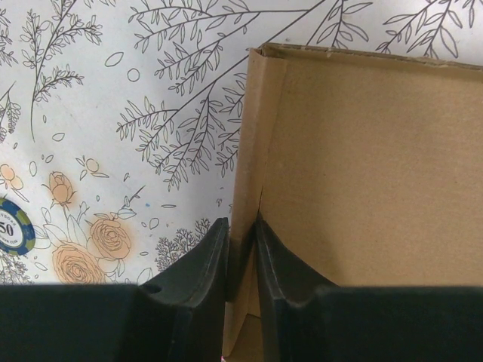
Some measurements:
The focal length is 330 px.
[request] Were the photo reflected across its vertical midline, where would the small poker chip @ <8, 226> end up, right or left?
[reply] right
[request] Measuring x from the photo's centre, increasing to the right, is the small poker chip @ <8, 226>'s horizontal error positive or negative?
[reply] negative
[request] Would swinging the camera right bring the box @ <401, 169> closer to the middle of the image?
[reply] yes
